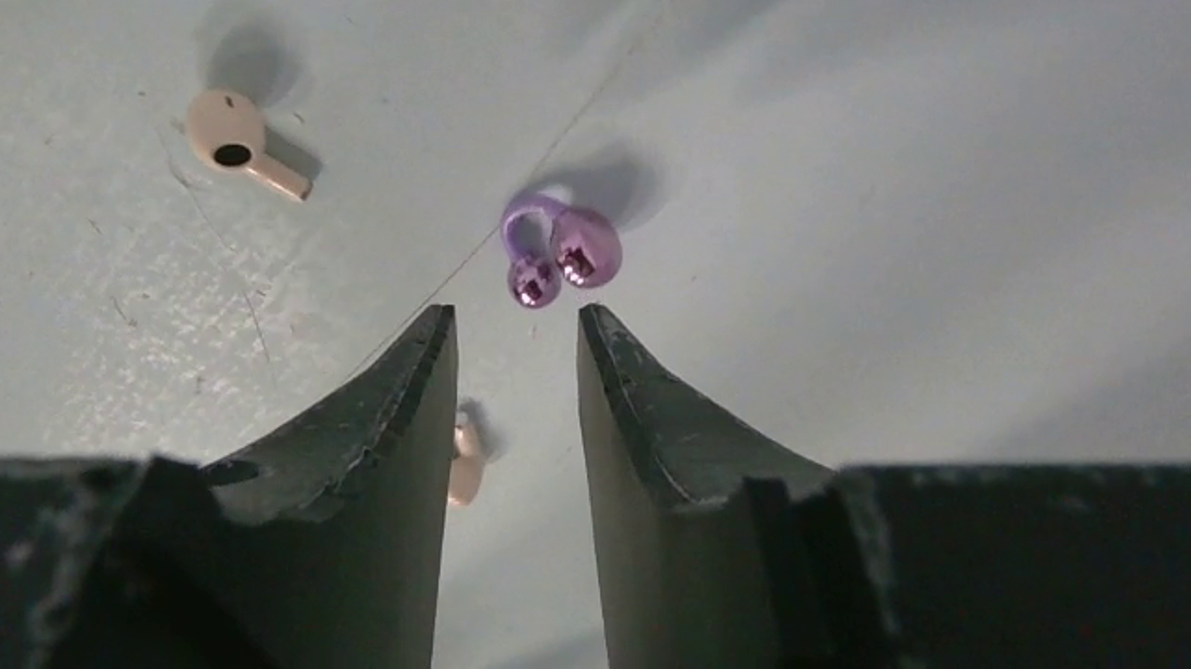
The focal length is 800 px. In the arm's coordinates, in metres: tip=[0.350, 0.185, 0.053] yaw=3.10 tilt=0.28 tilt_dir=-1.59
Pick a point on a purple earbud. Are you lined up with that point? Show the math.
Purple earbud: pixel (586, 246)
Spot straight below the gripper: (518, 200)
Error right in the picture ~ 0.015 m
Error up in the picture ~ -0.008 m
Picture right, in the arm's axes = (cos(yaw), sin(yaw)) = (cos(3.10), sin(3.10)) = (-0.999, 0.042)
Picture up, in the arm's axes = (-sin(yaw), cos(yaw)) = (-0.042, -0.999)
Move = error right * picture right + error up * picture up = 0.015 * (-0.999, 0.042) + (-0.008) * (-0.042, -0.999) = (-0.015, 0.009) m
Target = tip + move = (0.350, 0.185) + (-0.015, 0.009) = (0.335, 0.194) m
Length of the move = sqrt((-0.015)**2 + 0.009**2) = 0.017 m
Lined up (within 0.02 m)? 0.017 < 0.02, so yes
